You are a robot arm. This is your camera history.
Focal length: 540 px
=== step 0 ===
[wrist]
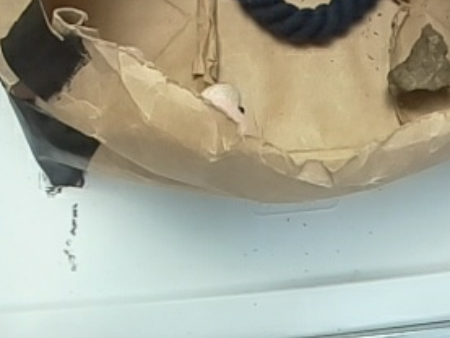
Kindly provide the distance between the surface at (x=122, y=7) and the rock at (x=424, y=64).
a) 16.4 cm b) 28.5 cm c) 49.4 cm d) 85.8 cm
a

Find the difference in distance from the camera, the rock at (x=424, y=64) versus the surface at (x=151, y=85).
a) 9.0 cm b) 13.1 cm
a

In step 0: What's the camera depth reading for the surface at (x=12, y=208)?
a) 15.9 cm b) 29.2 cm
b

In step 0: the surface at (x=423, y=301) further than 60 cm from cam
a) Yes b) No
b

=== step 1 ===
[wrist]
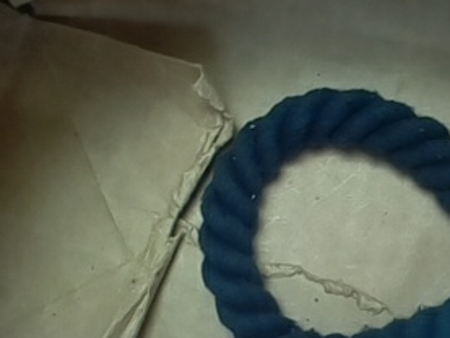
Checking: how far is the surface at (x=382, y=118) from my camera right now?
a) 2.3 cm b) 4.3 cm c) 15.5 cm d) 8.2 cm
c

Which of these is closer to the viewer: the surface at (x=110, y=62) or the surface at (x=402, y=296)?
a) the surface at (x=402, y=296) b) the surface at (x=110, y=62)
a

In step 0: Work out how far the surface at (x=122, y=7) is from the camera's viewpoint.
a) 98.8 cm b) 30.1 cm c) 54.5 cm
b

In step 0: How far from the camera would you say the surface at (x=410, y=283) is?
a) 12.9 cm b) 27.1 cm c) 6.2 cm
b

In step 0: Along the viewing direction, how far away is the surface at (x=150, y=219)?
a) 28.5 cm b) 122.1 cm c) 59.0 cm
a

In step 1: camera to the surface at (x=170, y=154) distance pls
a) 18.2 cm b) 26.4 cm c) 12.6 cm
a

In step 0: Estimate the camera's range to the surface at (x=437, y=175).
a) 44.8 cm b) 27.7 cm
b

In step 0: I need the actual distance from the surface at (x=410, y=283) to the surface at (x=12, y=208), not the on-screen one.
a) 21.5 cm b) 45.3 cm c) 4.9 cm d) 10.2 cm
a

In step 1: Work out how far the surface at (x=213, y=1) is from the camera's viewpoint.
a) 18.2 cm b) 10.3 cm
a

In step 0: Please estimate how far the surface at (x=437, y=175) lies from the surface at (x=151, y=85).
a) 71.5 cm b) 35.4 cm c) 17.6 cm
c

